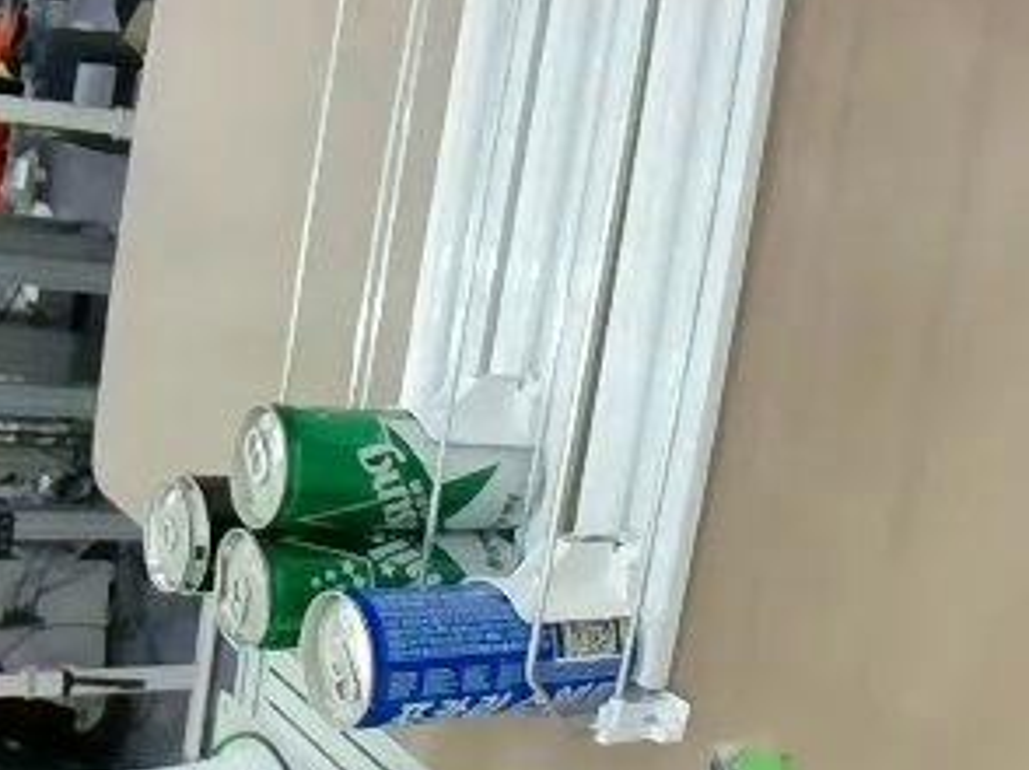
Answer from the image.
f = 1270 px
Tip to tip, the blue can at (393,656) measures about 13.0 centimeters.
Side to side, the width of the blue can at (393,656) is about 5.0 centimeters.
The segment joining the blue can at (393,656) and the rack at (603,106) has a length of 26.5 centimeters.
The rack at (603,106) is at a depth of 55.0 centimeters.
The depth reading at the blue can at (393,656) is 45.0 centimeters.
